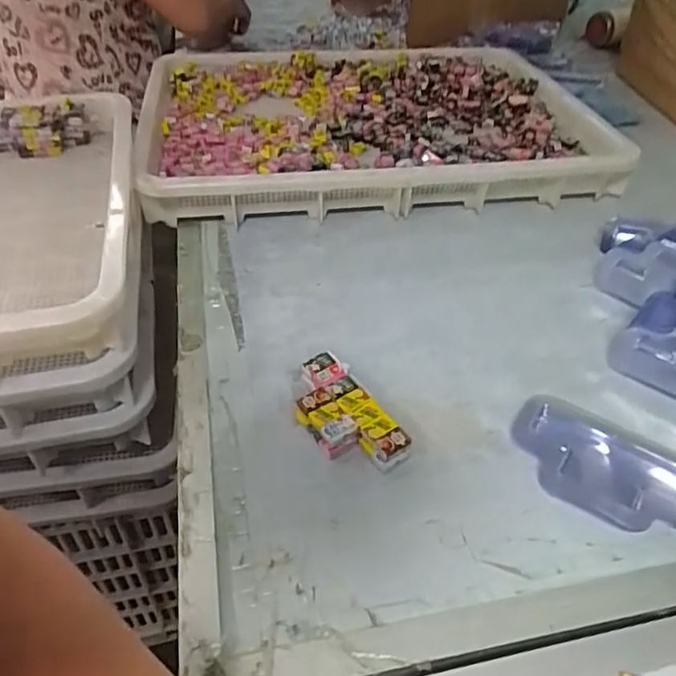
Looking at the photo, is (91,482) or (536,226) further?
(536,226)

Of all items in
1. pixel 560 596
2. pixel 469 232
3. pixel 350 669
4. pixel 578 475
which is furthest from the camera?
pixel 469 232

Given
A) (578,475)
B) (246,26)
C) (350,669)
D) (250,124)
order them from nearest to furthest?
(350,669) → (578,475) → (250,124) → (246,26)

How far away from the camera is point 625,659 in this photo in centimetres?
34.5

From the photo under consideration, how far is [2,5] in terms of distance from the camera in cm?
88.9

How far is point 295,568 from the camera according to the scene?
385 millimetres

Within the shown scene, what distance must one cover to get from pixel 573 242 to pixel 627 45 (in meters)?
0.684

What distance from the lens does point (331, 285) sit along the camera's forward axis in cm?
61.8

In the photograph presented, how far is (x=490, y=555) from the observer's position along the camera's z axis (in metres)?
0.396

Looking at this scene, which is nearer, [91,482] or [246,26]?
[91,482]

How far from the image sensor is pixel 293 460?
0.449 m

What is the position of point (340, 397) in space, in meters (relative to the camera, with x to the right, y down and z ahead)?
(0.002, 0.049, 0.476)

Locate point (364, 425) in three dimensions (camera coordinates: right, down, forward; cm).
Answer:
(2.0, 6.8, 45.5)

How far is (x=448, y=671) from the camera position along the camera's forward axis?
0.340 meters

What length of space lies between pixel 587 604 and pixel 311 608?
6.85 inches

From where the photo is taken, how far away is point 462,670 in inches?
13.37

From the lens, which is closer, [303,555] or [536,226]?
[303,555]

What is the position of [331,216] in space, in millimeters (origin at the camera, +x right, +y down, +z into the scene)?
(-9, -152, 733)

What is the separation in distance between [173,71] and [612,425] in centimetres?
84.5

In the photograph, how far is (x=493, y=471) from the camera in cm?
44.8

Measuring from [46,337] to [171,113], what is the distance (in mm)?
528

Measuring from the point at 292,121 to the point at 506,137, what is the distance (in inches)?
12.32

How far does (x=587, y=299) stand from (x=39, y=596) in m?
0.551
